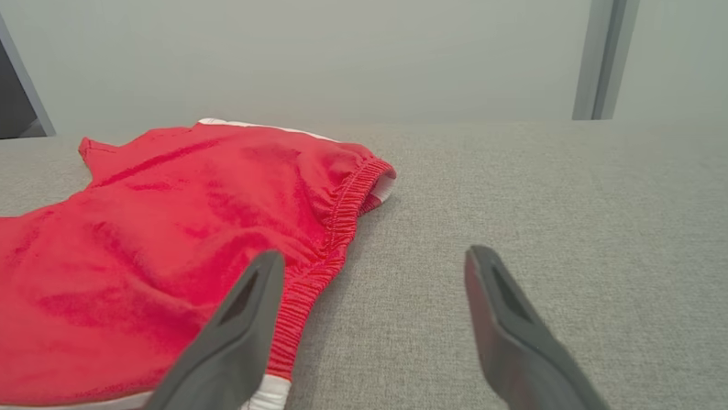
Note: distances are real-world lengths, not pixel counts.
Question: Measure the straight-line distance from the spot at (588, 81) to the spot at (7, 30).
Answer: Best guess: 0.903 m.

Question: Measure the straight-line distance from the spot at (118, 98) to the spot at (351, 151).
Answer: Best guess: 0.607 m.

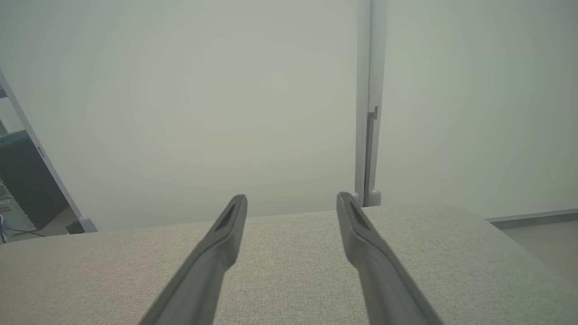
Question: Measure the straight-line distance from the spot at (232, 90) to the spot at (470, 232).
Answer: Best guess: 0.560 m.

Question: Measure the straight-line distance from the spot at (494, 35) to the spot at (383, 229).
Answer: Best guess: 0.539 m.

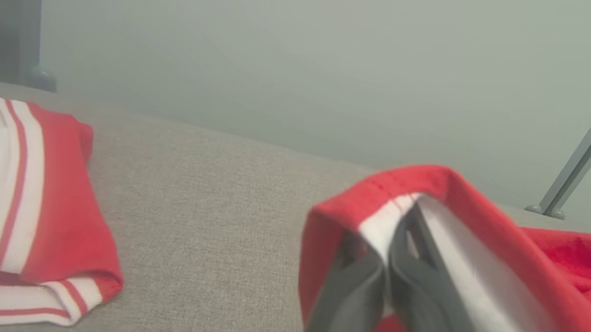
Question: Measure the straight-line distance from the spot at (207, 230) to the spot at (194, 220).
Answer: Best guess: 0.013 m.

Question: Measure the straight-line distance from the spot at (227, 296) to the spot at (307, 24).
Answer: Best guess: 0.456 m.

